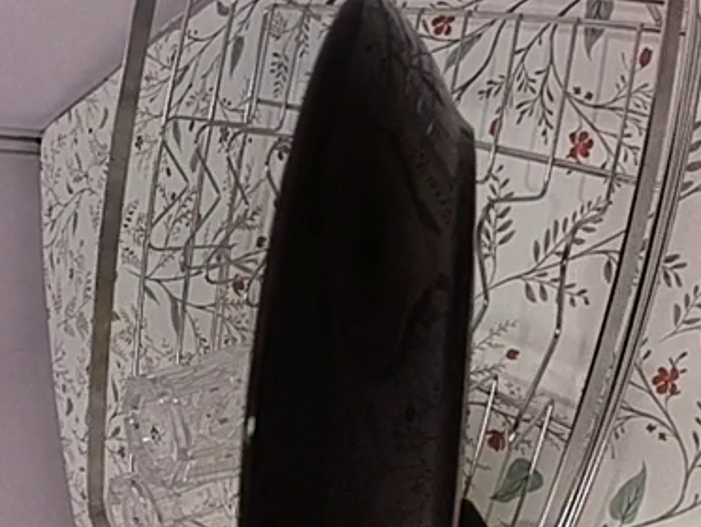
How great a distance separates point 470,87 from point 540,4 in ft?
0.186

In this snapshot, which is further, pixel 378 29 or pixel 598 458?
pixel 598 458

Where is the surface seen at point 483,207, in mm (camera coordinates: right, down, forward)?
(67, -28, 319)

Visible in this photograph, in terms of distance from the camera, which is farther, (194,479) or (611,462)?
(194,479)

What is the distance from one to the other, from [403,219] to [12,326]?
33.57 inches

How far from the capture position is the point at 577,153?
28.0 cm

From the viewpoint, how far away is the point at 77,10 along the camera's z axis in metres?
0.500

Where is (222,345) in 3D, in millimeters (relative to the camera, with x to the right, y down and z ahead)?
(-97, 63, 484)

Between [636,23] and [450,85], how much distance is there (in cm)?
10.7

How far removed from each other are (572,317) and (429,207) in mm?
232

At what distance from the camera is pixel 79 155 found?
680mm

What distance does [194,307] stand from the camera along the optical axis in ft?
1.675

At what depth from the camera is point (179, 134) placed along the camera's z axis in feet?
1.710

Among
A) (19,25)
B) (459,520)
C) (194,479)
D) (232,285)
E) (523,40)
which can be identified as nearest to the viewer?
(459,520)

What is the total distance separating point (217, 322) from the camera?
1.599 ft

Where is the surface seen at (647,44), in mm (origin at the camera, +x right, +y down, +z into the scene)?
(132, -95, 252)

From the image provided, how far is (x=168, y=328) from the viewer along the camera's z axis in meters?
0.544

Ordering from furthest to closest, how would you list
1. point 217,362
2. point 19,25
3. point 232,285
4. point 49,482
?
point 49,482, point 19,25, point 232,285, point 217,362

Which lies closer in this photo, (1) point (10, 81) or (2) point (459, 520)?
(2) point (459, 520)

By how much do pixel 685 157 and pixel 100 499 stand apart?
416 millimetres

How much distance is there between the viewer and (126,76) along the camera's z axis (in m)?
0.352

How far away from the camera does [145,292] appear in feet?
1.865

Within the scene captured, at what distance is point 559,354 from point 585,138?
10.2cm
